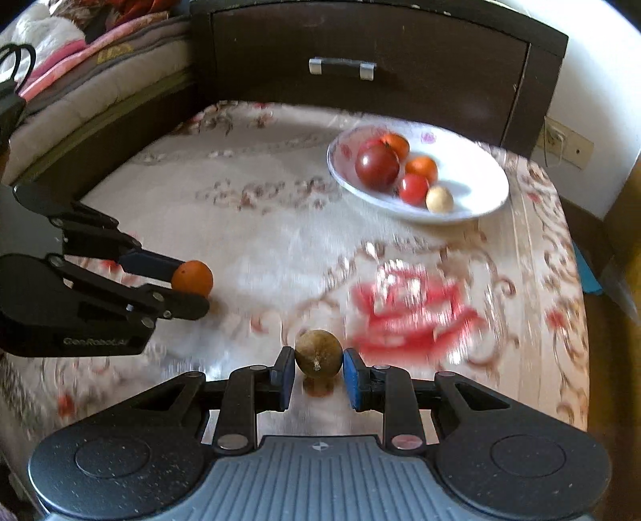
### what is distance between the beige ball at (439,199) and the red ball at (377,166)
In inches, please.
2.4 in.

